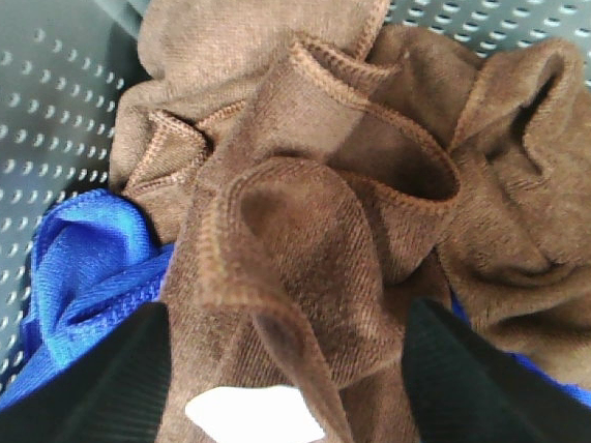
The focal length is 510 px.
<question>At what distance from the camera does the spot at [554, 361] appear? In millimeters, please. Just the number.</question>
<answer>194</answer>
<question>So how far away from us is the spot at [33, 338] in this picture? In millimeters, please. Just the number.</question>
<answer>207</answer>
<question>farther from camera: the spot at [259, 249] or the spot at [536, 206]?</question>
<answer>spot at [536, 206]</answer>
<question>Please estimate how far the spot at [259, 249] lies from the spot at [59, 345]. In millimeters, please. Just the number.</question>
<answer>103</answer>
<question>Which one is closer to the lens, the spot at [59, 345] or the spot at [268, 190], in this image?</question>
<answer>spot at [268, 190]</answer>
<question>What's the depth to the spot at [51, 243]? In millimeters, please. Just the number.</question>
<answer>195</answer>
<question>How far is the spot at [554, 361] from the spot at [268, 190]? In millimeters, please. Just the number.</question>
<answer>128</answer>
